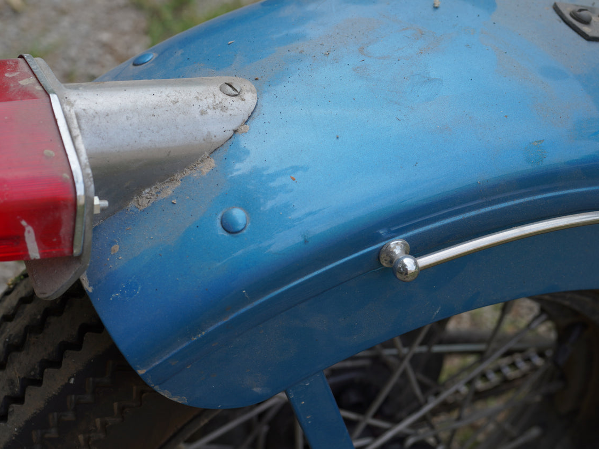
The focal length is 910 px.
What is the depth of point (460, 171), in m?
0.479
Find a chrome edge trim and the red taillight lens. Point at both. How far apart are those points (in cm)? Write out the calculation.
Chrome edge trim: at (68, 151), depth ≈ 42.8 cm
Red taillight lens: at (2, 162), depth ≈ 42.0 cm
Offset in the image plane ≈ 2.9 cm
Depth offset = 42.8 − 42.0 = 0.8 cm
Straight-line distance = √(offset in the image plane² + depth offset²) = √(2.9² + 0.8²) = 3.0 cm
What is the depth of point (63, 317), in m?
0.514
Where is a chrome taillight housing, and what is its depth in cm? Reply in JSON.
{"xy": [64, 154], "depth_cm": 42.8}
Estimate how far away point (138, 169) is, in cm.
46.5
